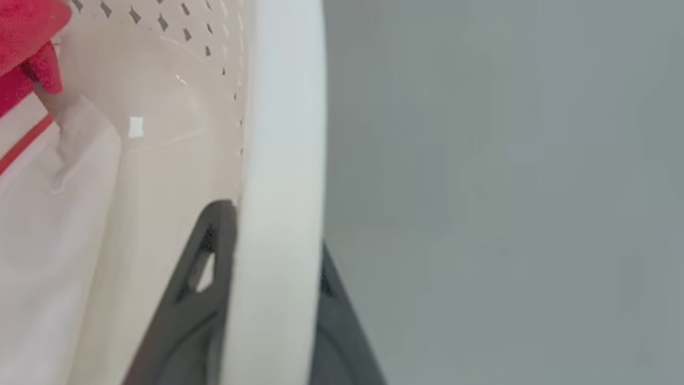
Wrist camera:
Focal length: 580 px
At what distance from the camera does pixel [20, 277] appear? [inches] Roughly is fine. Around 6 inches.
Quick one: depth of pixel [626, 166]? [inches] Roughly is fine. That's 10 inches.
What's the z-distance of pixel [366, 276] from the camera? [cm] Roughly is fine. I'd say 24 centimetres.
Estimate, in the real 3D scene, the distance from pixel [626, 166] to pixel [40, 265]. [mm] That's roughly 227 millimetres.
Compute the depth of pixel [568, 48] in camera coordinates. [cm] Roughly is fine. About 25 centimetres from the camera.
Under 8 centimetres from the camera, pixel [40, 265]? Nope
